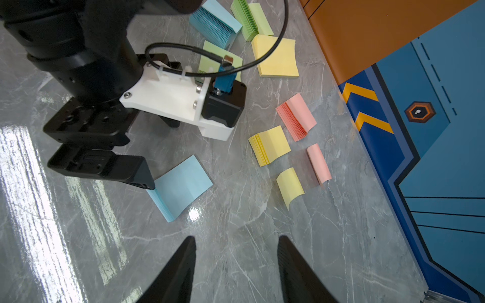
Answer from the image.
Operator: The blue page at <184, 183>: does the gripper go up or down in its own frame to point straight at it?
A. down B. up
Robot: A
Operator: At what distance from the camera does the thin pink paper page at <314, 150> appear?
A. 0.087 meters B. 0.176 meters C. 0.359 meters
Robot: C
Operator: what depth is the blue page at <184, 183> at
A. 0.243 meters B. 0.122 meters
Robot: A
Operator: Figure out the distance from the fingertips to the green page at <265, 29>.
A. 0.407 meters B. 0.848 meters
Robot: A
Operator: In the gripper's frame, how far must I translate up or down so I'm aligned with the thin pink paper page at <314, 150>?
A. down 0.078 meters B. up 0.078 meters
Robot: A
